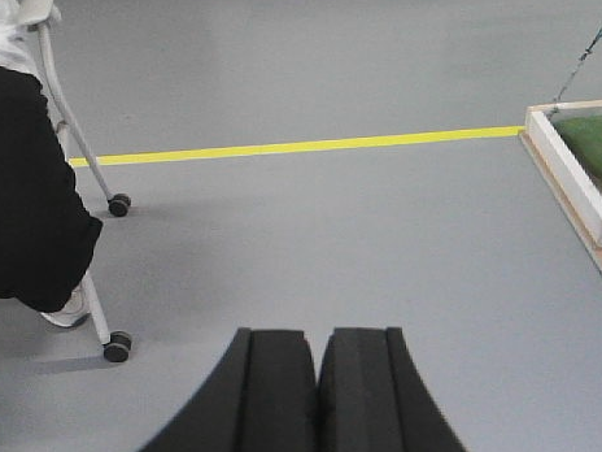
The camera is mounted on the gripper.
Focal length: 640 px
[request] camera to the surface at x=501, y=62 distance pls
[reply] about 231cm
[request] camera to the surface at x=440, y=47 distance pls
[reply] about 246cm
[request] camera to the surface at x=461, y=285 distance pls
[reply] about 141cm
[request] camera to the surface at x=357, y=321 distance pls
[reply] about 135cm
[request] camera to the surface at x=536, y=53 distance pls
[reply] about 234cm
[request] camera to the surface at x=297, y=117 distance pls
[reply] about 210cm
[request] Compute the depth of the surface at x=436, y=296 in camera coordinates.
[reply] about 138cm
